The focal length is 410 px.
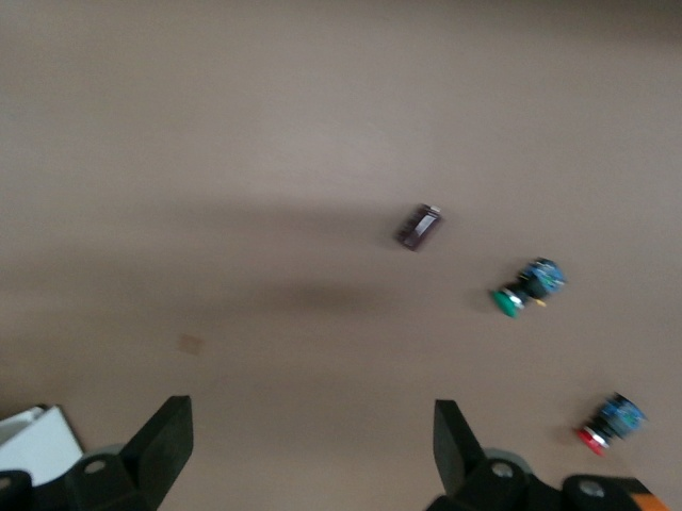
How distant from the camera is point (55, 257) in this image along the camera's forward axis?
19.60 inches

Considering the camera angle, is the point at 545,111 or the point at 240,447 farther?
the point at 240,447

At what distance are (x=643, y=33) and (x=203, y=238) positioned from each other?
0.553 m

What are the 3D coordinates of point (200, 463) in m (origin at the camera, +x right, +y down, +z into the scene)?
(-0.193, 0.280, 0.553)

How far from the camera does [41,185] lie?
0.482m

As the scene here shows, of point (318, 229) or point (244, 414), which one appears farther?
point (244, 414)

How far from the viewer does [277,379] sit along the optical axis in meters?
0.531

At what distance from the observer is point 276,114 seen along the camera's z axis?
46.8 cm

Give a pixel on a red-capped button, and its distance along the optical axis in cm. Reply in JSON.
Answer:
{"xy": [607, 424], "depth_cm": 52.4}

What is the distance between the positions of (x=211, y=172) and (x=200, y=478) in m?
0.410

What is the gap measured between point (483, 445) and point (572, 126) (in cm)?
42.2

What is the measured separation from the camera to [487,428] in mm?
548

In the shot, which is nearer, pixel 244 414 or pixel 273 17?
pixel 273 17

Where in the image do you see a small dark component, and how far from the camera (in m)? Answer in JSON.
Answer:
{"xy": [420, 227], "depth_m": 0.472}

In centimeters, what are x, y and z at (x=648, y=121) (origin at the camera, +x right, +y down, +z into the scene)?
(35.3, -15.7, 47.4)

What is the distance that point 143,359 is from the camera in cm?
52.4

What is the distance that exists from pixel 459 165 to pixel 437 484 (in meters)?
0.429

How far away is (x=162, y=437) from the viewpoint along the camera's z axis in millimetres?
125

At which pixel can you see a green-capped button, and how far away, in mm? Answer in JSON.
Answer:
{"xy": [524, 290], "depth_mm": 488}

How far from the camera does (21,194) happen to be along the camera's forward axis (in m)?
0.484
